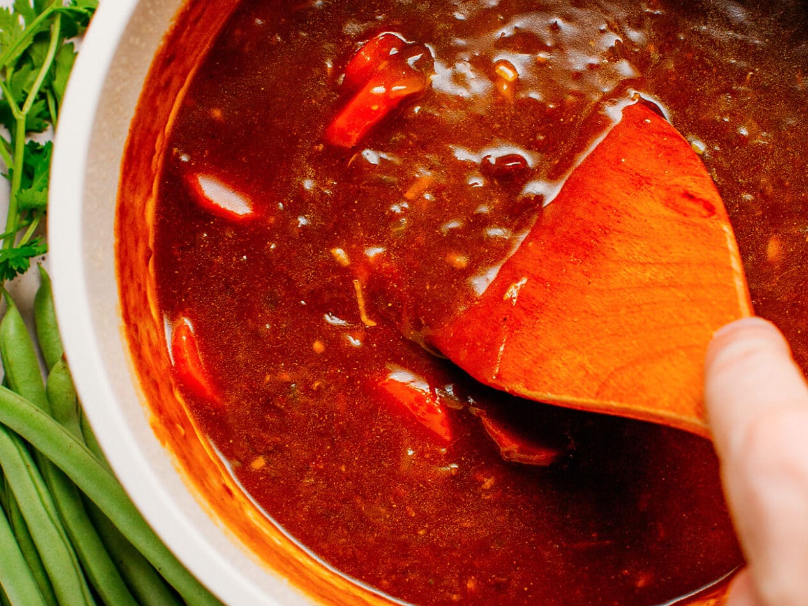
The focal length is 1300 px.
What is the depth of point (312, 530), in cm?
35.5
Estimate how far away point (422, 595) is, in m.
0.354
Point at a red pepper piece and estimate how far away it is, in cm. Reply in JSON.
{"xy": [374, 103], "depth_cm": 34.5}
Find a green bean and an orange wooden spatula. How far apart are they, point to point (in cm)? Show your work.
Green bean: pixel (124, 596), depth: about 38.3 cm
Orange wooden spatula: pixel (614, 286), depth: about 33.4 cm
Difference across the image: about 16.7 cm
Depth difference = 38.3 - 33.4 = 4.9 cm
Straight-line distance = sqrt(difference across the image^2 + depth difference^2) = sqrt(16.7^2 + 4.9^2) = 17.4 cm
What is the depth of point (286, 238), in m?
0.348
